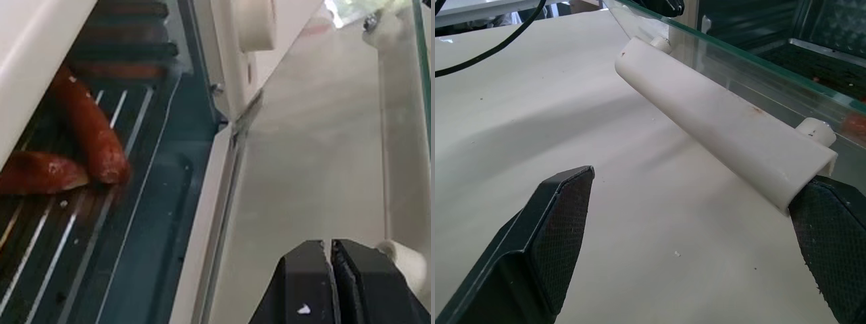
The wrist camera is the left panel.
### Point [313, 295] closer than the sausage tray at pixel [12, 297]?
yes

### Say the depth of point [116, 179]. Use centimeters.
Maybe 24 centimeters.

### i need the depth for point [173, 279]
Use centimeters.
It's 26 centimeters away.

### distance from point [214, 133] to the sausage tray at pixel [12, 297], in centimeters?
It comes to 15 centimeters.

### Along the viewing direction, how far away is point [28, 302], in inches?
Estimated at 8 inches.

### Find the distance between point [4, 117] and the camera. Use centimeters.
It's 10 centimeters away.

